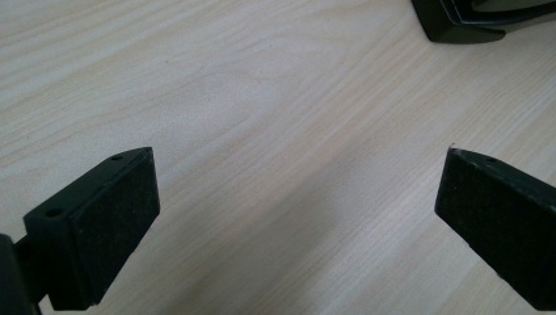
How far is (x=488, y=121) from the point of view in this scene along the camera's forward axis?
0.524 ft

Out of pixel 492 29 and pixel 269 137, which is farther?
pixel 492 29

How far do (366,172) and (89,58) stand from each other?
14.0 centimetres

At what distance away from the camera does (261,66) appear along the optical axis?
14.3cm

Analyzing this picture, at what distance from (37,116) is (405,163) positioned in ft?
0.556

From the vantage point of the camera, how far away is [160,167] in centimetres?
12.3

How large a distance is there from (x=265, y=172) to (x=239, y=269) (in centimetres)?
4.3

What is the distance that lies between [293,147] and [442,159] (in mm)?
80

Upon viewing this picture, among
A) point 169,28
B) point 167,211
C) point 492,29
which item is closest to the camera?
point 167,211

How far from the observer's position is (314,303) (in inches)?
4.74

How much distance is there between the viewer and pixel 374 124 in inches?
5.76

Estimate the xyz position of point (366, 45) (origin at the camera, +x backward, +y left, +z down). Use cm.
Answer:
(-15.8, -4.9, -6.2)

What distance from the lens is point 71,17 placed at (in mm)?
132

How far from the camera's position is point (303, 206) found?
0.130m

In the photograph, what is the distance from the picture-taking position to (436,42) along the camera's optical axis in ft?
0.548

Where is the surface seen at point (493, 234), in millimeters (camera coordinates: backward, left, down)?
(-72, -55, 19)

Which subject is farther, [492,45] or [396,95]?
[492,45]
